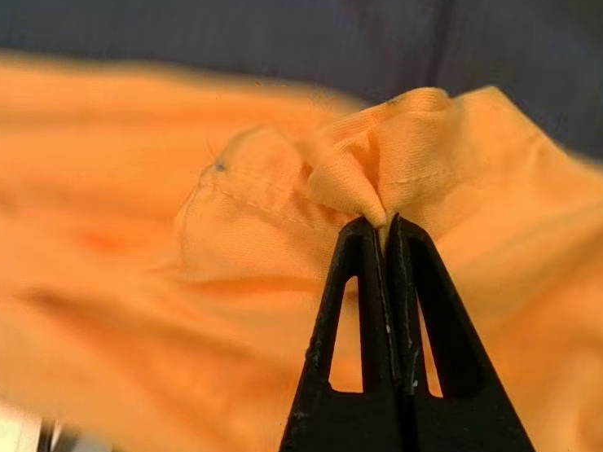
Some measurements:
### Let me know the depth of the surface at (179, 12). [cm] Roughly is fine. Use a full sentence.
Along the camera's viewing axis, the surface at (179, 12) is 19 centimeters out.

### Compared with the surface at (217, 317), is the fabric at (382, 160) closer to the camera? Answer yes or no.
yes

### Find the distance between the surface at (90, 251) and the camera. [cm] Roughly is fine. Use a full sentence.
The z-distance from the camera to the surface at (90, 251) is 19 centimeters.

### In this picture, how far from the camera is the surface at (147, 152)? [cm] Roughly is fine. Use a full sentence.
The surface at (147, 152) sits 18 centimeters from the camera.

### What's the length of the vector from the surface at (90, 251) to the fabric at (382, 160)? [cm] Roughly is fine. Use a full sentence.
A straight line from the surface at (90, 251) to the fabric at (382, 160) would be 12 centimeters long.

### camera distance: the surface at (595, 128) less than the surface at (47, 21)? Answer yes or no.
yes

